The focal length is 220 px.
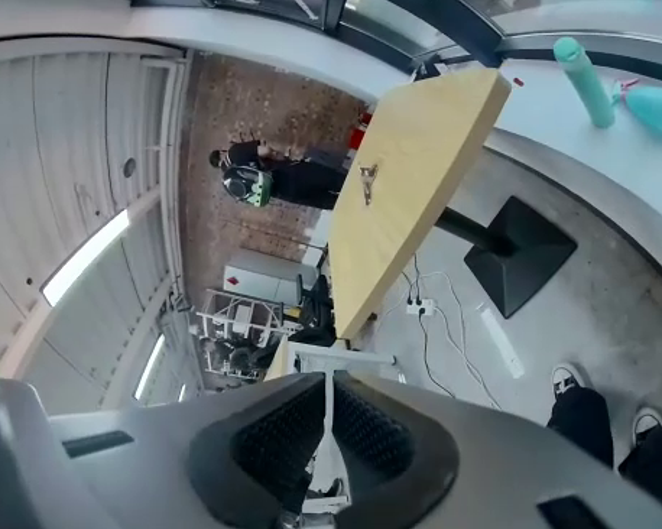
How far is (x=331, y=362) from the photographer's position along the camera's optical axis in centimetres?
133.0

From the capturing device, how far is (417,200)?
0.361 metres

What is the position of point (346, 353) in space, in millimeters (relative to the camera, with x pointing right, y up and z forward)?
(96, -562, 1325)

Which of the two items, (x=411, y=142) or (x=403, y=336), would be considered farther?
(x=403, y=336)

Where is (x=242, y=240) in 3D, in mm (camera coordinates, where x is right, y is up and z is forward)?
(-1535, 412, 3610)

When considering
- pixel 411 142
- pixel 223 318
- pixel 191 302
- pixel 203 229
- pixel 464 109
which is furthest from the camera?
pixel 191 302

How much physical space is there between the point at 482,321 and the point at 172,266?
431.3 cm

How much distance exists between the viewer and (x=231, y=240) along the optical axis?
11.815 ft

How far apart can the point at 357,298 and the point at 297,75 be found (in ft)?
9.658

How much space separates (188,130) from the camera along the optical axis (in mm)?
2421

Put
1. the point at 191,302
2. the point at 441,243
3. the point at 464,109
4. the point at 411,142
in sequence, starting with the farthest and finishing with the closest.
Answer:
the point at 191,302 > the point at 441,243 > the point at 411,142 > the point at 464,109

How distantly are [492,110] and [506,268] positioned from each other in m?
0.836

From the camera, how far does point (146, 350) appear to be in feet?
11.179

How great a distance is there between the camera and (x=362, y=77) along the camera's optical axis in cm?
135.1

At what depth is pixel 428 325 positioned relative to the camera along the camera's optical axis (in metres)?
1.220

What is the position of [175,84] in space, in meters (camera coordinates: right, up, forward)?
(-1.772, 2.056, 1.751)

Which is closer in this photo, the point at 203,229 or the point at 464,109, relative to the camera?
the point at 464,109

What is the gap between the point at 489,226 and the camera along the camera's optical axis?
95.7cm

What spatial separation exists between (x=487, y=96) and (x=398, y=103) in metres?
0.393

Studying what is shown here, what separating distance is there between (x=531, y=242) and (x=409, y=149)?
2.470 feet

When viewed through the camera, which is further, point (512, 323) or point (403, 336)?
point (403, 336)

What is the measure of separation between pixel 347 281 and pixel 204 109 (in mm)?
3181

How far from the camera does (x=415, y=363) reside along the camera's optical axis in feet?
4.044
